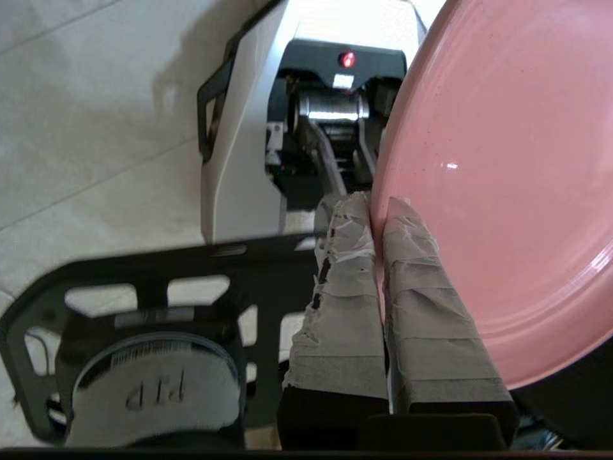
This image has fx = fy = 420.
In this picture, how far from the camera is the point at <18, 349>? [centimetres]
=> 23.6 cm
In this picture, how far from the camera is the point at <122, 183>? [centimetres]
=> 108.4 cm
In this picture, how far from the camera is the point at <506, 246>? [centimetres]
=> 17.9 cm
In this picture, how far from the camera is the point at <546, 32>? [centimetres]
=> 13.6 cm
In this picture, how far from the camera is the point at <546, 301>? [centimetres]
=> 19.3 cm
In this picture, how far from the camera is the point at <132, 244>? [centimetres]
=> 116.5 cm
